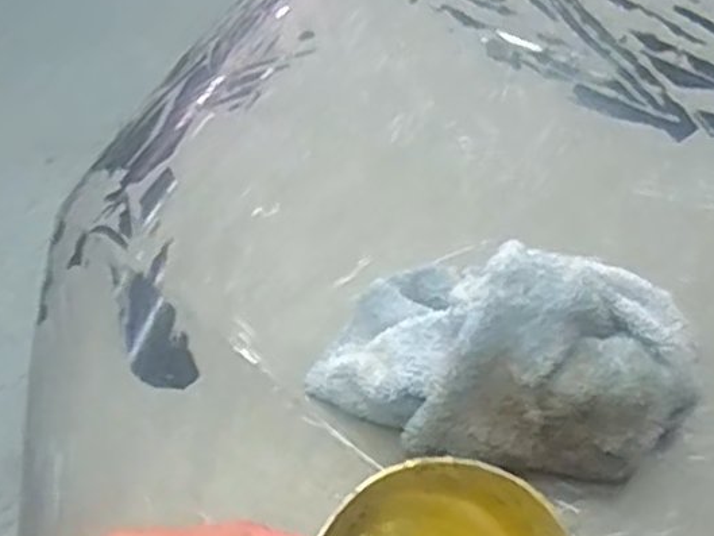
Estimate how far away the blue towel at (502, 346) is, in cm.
47.3
